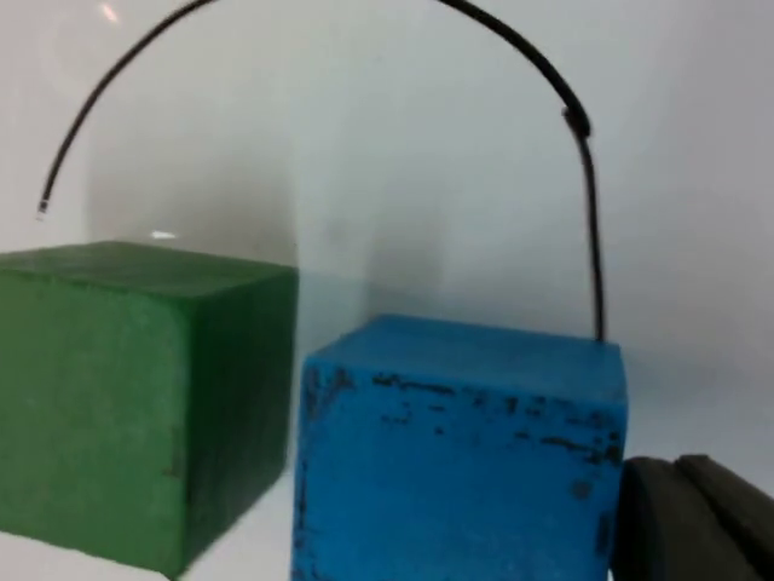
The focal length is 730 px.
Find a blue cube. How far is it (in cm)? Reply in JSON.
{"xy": [461, 447], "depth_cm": 10.9}
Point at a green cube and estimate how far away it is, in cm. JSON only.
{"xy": [146, 356], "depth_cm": 12.6}
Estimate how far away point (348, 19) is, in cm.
16.1
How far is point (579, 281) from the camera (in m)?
0.154
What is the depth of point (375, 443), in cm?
11.3
